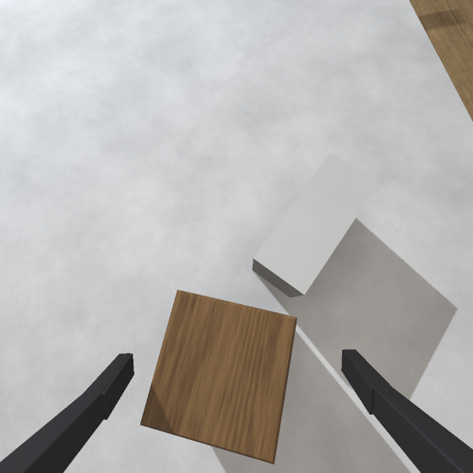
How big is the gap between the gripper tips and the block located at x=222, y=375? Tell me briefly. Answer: Estimated at 0.3 inches.
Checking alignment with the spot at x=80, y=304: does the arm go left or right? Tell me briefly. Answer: It's left for the spot at x=80, y=304.
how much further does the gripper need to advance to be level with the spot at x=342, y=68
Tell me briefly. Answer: 5.3 inches along the approach axis.
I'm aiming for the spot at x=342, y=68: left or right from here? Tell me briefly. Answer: For the spot at x=342, y=68, it's right.
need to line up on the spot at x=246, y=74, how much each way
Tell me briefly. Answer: 0.4 inches right and 7.4 inches up, roughly.
